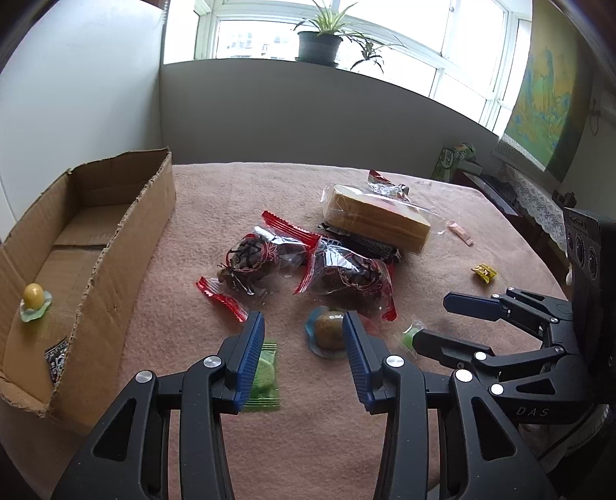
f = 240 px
The z-distance from the camera to the spot at (417, 66) is 115.7cm.
Relative to the camera, the spot at (135, 295) sits at a depth of 14.4cm.
The spot at (467, 199) lies at roughly 41.1cm from the camera.
In camera coordinates, the spot at (255, 59) has a depth of 52.2cm.
The spot at (135, 295) lies at a distance from the spot at (255, 59) of about 73.0cm.
The distance of the spot at (112, 253) from the spot at (467, 199) is about 56.9cm.
Between the spot at (131, 234) and the spot at (112, 253), the lens is nearest to the spot at (112, 253).
